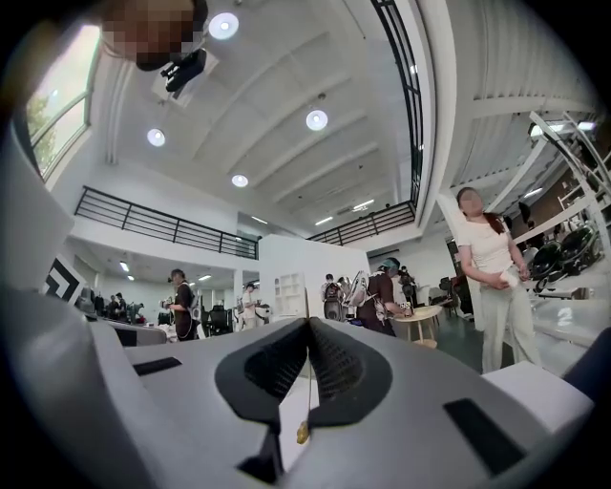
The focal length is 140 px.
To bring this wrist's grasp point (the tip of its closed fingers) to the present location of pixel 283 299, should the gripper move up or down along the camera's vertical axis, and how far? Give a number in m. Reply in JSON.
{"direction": "down", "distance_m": 1.755}

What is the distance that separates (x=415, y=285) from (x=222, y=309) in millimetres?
7079

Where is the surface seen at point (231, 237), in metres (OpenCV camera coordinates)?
(-3.105, -0.340, 5.416)

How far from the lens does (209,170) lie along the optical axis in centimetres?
512.1

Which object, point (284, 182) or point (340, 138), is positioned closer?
point (340, 138)

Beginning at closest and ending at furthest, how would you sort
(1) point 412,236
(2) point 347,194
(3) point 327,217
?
(1) point 412,236
(2) point 347,194
(3) point 327,217

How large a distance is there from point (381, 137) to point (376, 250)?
4726 mm

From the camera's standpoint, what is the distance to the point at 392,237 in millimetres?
5085

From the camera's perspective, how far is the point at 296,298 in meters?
4.430

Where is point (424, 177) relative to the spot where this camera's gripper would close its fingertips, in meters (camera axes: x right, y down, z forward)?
(2.307, -1.419, 2.155)

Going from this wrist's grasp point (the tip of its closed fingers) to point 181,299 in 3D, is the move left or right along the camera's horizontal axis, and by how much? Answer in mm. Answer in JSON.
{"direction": "left", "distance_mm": 1910}

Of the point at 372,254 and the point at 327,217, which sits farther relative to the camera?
the point at 327,217

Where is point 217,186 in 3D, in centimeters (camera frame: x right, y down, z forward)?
(-391.6, -253.4, 534.4)

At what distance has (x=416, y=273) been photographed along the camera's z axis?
511.0cm

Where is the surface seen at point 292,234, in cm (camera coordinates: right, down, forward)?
(-103.1, -72.9, 925.3)

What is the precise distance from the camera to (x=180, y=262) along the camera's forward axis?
3675 mm

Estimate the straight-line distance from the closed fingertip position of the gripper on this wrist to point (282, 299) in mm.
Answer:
4977

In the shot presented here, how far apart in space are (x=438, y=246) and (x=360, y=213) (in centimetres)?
555.2

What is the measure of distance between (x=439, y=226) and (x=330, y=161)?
17.527 ft

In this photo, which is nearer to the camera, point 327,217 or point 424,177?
point 424,177

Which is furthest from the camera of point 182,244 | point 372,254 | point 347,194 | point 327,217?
point 327,217

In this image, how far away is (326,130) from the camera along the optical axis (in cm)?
462.6

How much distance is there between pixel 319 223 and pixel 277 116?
24.310 ft

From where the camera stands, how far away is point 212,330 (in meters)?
3.269

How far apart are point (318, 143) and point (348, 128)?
135.3 cm

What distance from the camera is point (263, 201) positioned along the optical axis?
7350 millimetres

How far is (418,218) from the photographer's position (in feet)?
12.943
